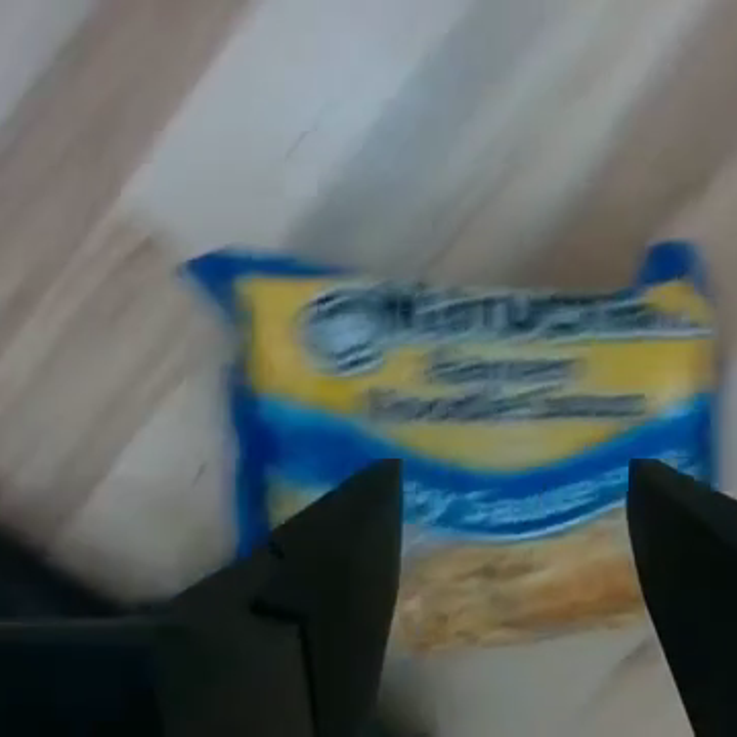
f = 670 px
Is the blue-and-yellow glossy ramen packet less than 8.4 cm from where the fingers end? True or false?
true
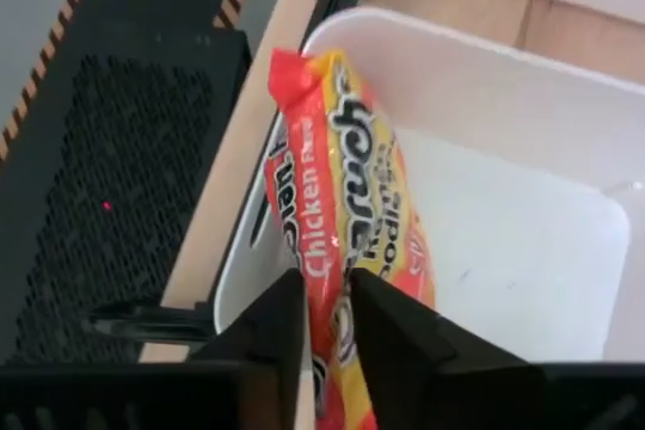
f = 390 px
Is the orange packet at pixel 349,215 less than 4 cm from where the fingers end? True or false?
true
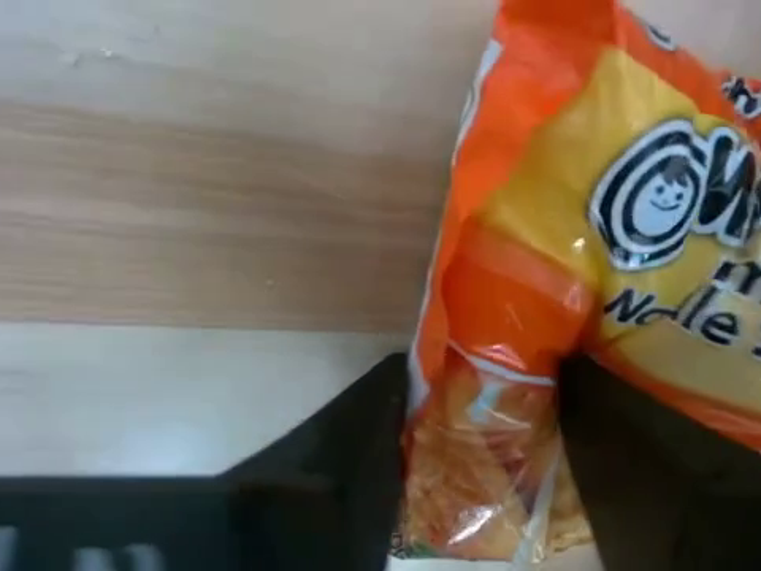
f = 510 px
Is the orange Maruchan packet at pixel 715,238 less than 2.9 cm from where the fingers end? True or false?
false
